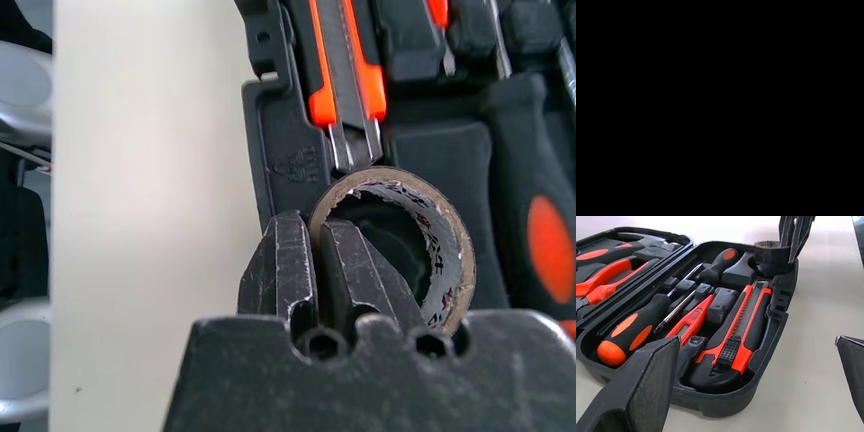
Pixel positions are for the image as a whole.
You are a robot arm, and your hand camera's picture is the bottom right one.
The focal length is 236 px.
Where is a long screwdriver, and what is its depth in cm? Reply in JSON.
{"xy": [631, 328], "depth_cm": 18.6}
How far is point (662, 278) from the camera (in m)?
0.254
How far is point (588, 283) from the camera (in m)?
0.229
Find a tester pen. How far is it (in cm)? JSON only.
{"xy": [689, 316], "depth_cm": 20.7}
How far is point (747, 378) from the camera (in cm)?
16.1
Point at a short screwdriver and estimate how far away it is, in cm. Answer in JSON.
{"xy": [722, 257], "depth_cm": 29.2}
